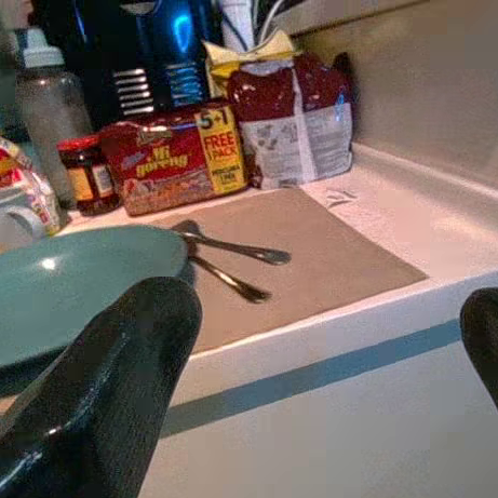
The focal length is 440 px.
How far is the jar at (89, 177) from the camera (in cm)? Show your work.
True size ~ 10.7 cm
Edge pixels: (76, 138), (102, 213)
Size in the image = sqrt((102 - 76)**2 + (213 - 138)**2) = 79 px
Depth = focal length * true size / size in the image = 440 * 10.7 / 79 = 59.6 cm
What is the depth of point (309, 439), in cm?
35.8
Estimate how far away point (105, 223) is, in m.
0.602
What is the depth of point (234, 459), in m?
0.341
